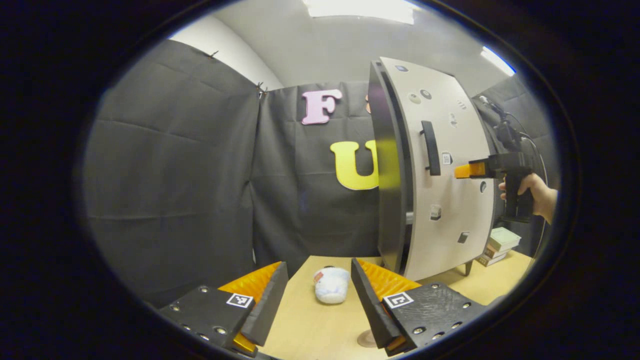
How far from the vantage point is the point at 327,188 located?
3.071ft

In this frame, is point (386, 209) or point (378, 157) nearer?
point (386, 209)

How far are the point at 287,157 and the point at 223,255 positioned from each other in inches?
30.26

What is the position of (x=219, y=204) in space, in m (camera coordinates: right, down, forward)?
(-0.522, 0.133, 0.715)

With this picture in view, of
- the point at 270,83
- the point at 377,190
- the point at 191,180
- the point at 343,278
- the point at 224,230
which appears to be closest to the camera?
the point at 343,278

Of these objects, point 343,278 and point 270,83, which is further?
point 270,83

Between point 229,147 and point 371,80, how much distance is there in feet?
2.818

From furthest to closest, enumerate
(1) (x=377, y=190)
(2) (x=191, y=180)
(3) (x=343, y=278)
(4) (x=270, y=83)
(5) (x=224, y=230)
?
(4) (x=270, y=83), (1) (x=377, y=190), (5) (x=224, y=230), (2) (x=191, y=180), (3) (x=343, y=278)

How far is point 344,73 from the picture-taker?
2073 mm

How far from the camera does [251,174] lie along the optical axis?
3.231 feet

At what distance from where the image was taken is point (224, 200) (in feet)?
2.472

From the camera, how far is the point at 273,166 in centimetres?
98.0

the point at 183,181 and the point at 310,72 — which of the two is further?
the point at 310,72

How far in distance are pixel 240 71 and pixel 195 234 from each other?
1.917m

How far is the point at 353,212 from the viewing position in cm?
90.2

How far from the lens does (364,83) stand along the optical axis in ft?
3.340

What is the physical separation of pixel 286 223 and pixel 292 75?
273.1 cm

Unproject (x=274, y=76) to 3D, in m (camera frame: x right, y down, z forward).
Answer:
(-0.772, -2.057, 2.095)

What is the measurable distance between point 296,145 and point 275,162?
0.184 m

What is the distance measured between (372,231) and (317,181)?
0.470 m

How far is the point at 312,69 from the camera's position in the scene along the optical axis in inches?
79.88

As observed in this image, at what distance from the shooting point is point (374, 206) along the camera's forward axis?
2.869ft

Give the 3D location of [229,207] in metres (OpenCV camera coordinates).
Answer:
(-0.498, 0.160, 0.781)
